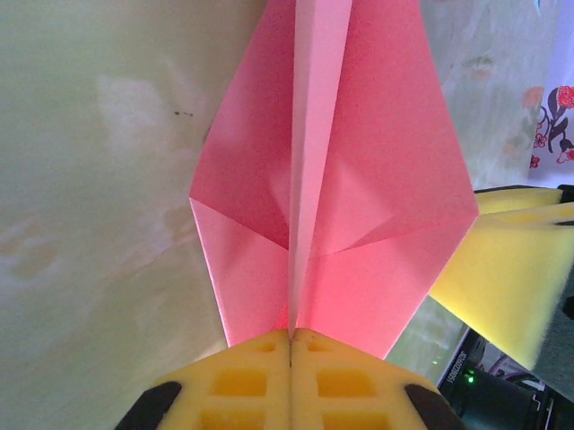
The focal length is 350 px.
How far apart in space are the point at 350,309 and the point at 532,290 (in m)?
0.047

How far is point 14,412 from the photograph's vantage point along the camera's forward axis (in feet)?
0.209

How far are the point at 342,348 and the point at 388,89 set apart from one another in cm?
6.3

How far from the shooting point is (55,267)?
64mm

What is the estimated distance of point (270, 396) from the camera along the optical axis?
0.196ft

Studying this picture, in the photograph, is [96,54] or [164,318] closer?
[96,54]

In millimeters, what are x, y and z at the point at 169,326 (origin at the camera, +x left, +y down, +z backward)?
(29, 27, -86)

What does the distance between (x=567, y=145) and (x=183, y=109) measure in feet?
1.900

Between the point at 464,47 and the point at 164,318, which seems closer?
the point at 164,318

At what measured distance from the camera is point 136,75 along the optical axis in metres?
0.068

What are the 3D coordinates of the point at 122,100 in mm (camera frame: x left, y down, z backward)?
(31, -22, -67)

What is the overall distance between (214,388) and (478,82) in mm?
246

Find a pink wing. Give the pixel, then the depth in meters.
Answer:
(332, 179), 0.096 meters

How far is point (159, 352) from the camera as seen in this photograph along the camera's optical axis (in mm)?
85

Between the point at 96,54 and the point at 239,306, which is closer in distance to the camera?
the point at 96,54

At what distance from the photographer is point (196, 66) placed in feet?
0.251

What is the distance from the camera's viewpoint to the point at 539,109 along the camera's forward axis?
17.36 inches

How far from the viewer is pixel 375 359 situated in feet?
0.238
